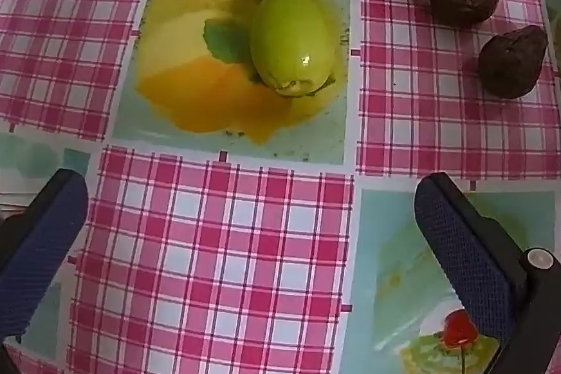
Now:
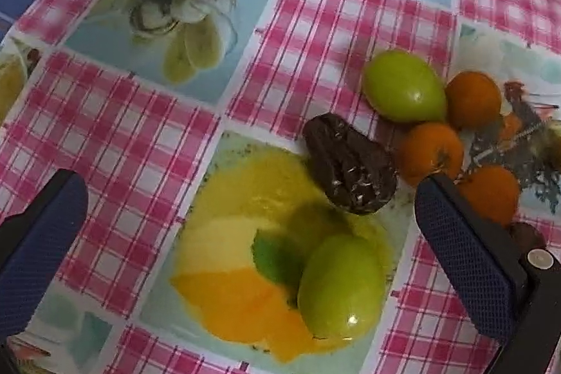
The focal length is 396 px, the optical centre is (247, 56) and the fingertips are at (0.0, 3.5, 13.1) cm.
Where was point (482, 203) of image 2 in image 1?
out of view
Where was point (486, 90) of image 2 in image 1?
out of view
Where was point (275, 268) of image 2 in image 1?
[229, 49]
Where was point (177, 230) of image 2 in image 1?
[134, 42]
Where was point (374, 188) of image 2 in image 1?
out of view
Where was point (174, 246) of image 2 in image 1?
[133, 57]
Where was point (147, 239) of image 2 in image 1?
[108, 60]
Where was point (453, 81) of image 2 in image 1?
out of view
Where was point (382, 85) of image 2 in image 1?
out of view
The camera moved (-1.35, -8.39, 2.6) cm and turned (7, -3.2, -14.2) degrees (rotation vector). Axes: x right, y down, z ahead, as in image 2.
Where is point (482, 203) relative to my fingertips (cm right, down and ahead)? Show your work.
Same point in image 1: out of view, so can't triangulate
Depth ≈ 15.8 cm
Right of the camera ≈ 11.4 cm
Down from the camera ≈ 7.1 cm
Offset = (right, down, depth) − fingertips = (11.4, 7.1, 15.8) − (0.0, 3.5, 13.1) = (11.4, 3.6, 2.7) cm
If I closed now, would that point be between the fingertips? no
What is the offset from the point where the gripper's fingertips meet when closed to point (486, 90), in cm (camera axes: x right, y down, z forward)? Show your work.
Same point in image 1: out of view, so can't triangulate
Depth ≈ 19.3 cm
Right of the camera ≈ 13.4 cm
Down from the camera ≈ 1.9 cm
Offset = (right, down, depth) − fingertips = (13.4, 1.9, 19.3) − (0.0, 3.5, 13.1) = (13.4, -1.6, 6.2) cm
If I closed now, would that point be between the fingertips? no
